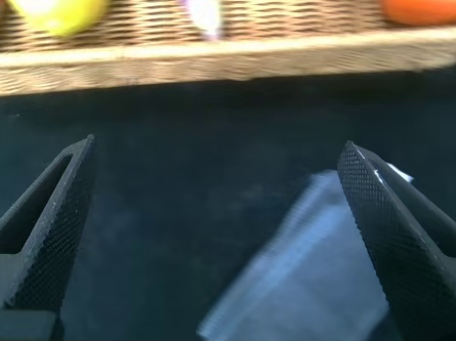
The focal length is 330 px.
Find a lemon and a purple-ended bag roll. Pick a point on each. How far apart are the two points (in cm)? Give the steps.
Lemon: at (59, 4), depth ≈ 20.8 cm
Purple-ended bag roll: at (208, 4), depth ≈ 23.5 cm
Gap across the image ≈ 9.5 cm
Depth gap = 23.5 − 20.8 = 2.7 cm
Distance = √(gap across the image² + depth gap²) = √(9.5² + 2.7²) = 9.9 cm
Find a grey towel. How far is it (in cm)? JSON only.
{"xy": [303, 297], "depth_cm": 22.3}
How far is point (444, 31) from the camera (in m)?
0.206
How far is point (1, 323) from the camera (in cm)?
6.2
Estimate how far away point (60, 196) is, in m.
0.095
